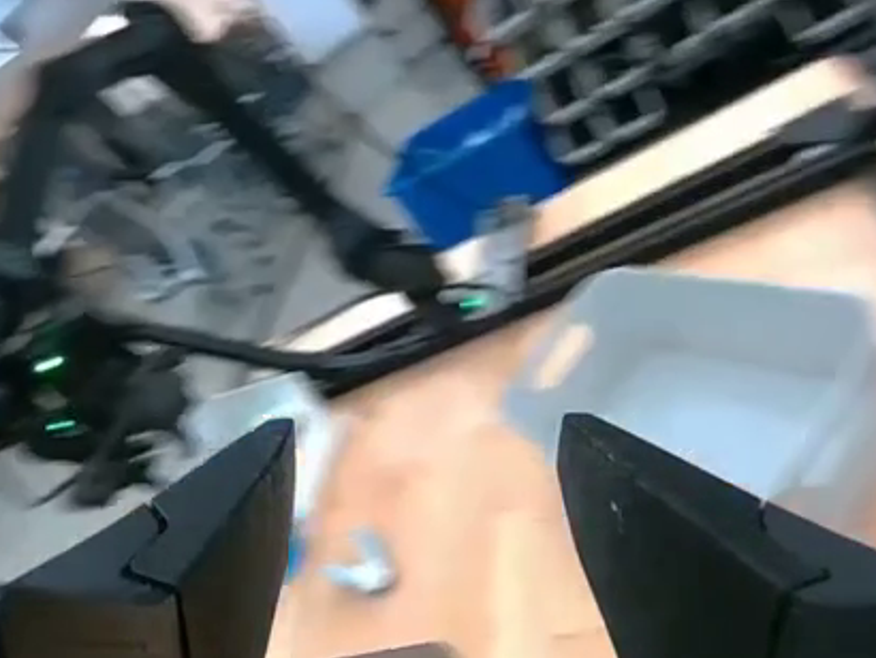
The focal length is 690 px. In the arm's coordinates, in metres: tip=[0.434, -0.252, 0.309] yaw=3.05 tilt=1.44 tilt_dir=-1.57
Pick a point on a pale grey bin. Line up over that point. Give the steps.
Pale grey bin: at (721, 385)
Spot straight below the gripper: below the picture
Offset right in the picture ≈ 0.075 m
Offset up in the picture ≈ 0.285 m
Picture right, in the arm's axes = (cos(yaw), sin(yaw)) = (cos(3.05), sin(3.05)) = (-0.996, 0.091)
Picture up, in the arm's axes = (-sin(yaw), cos(yaw)) = (-0.091, -0.996)
Move = offset right × picture right + offset up × picture up = 0.075 × (-0.996, 0.091) + 0.285 × (-0.091, -0.996) = (-0.101, -0.277) m
Goal = tip + move = (0.434, -0.252) + (-0.101, -0.277) = (0.333, -0.529) m
Length of the move = √((-0.101)² + (-0.277)²) = 0.295 m
Lined up already (within 0.02 m)? 0.295 ≥ 0.02, so no
